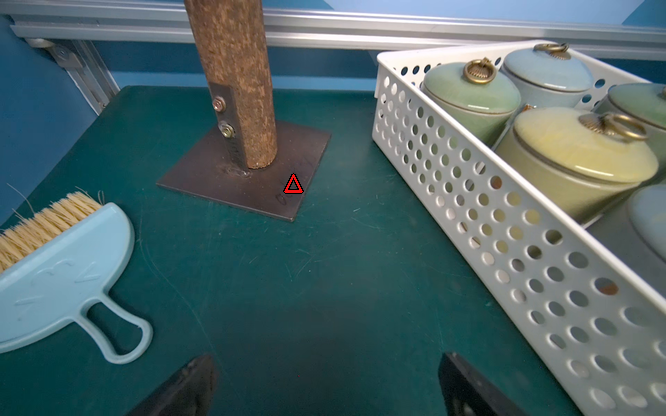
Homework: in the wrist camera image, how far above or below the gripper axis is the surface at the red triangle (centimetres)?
1.7 centimeters up
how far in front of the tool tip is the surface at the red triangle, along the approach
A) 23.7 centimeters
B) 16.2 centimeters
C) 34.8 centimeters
B) 16.2 centimeters
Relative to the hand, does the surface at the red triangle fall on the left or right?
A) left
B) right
A) left
